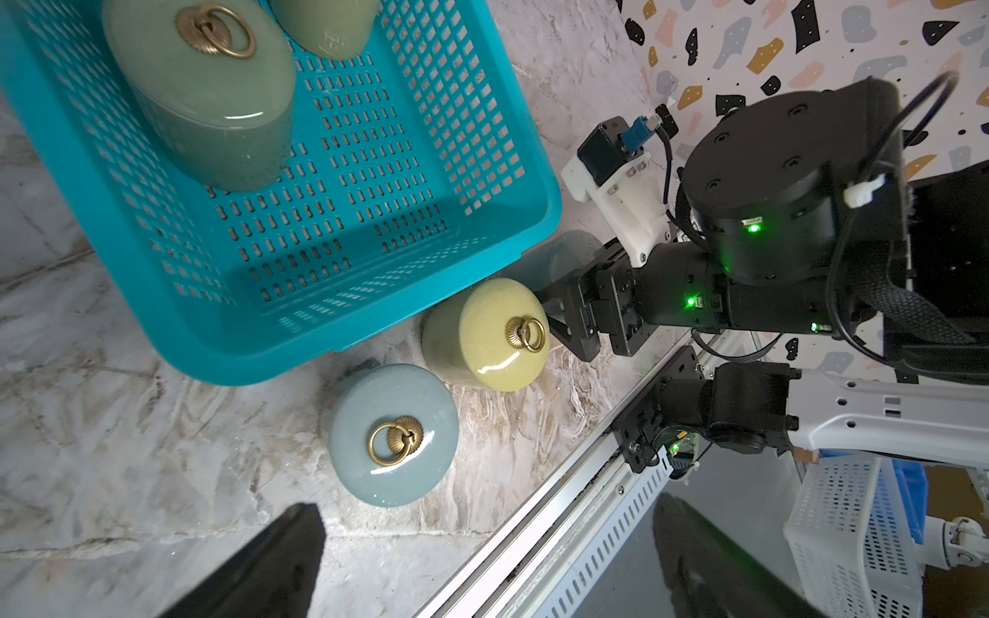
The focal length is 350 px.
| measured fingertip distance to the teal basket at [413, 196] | 285 millimetres. |
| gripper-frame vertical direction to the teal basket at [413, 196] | Up. |
